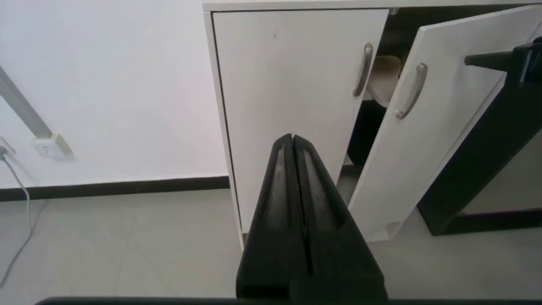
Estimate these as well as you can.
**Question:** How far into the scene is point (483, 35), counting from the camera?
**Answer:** About 40.4cm.

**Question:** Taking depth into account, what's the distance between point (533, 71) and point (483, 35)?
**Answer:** About 10.8cm.

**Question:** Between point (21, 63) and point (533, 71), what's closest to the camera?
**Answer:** Point (533, 71).

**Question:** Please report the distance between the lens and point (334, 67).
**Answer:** About 44.4cm.

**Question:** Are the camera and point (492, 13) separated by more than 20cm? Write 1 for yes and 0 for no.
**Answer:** 1

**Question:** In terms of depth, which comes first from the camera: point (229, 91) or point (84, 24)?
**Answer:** Point (229, 91).

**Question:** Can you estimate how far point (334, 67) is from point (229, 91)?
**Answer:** About 17.3cm.

